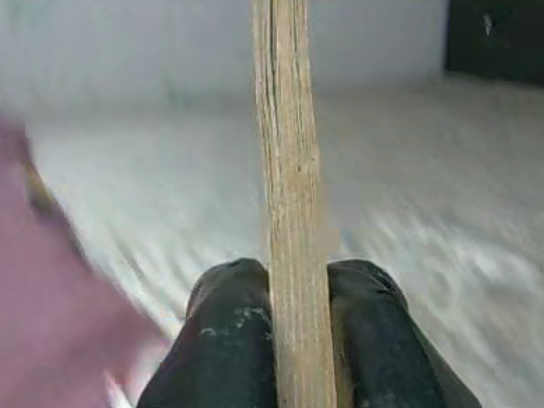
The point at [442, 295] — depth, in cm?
The point at [442, 295] sits about 51.1 centimetres away.
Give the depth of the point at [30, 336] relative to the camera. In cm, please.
That's 39.9 centimetres.
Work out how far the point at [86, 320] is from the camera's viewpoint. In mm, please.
That's 419 millimetres.
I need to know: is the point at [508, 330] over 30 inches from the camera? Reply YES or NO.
NO
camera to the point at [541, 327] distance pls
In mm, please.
About 464 millimetres from the camera.
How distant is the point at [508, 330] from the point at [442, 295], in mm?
It's about 67 millimetres.
